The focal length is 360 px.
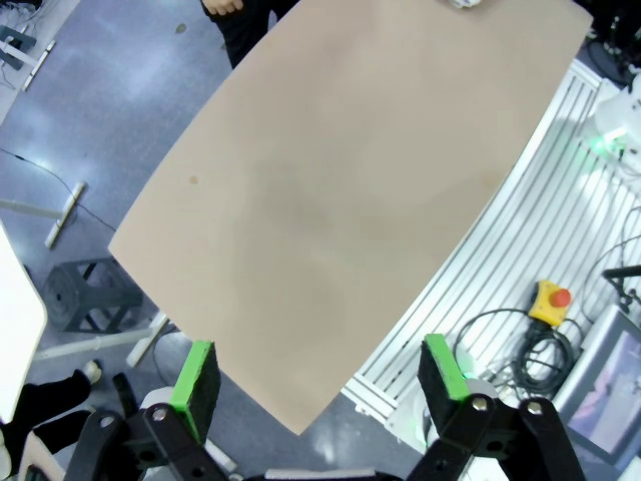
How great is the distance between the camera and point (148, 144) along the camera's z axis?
1.801 meters

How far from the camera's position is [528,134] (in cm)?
60.7

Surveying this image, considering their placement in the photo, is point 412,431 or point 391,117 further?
point 412,431

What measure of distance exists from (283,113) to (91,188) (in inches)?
68.42

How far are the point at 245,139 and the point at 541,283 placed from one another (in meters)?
0.687

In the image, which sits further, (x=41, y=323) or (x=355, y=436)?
(x=355, y=436)

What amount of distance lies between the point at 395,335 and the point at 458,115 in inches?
18.57

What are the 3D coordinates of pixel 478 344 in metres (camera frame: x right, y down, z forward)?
(0.344, 0.210, 0.722)

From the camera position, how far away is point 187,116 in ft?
5.795

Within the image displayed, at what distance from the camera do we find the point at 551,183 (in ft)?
2.357

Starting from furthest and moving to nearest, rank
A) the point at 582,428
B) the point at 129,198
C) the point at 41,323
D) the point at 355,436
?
1. the point at 129,198
2. the point at 355,436
3. the point at 41,323
4. the point at 582,428

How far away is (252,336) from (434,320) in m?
0.381

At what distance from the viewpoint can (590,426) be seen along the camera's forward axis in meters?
0.588

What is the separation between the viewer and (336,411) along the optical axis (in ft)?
4.999

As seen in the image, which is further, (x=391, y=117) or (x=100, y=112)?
(x=100, y=112)

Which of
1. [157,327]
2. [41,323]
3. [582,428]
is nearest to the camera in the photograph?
[582,428]

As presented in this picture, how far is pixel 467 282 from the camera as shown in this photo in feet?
2.428

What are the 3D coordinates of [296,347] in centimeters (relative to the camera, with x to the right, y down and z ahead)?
(-4.2, 18.4, 65.6)

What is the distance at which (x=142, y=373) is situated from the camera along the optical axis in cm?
170.5

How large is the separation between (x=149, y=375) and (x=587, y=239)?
1952 millimetres

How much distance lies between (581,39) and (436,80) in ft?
1.378

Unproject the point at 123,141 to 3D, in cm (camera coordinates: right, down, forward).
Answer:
(-113.9, -61.3, 184.4)

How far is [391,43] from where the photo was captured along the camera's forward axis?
2.213ft
